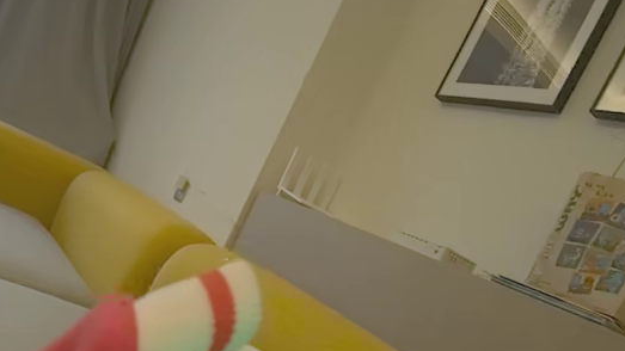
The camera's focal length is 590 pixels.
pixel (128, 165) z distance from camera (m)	3.05
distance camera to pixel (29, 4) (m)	3.27
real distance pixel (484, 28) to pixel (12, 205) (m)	2.01
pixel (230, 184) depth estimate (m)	2.23
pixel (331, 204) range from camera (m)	2.28
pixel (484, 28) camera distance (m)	2.10
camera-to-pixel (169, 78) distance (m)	3.11
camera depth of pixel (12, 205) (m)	2.53
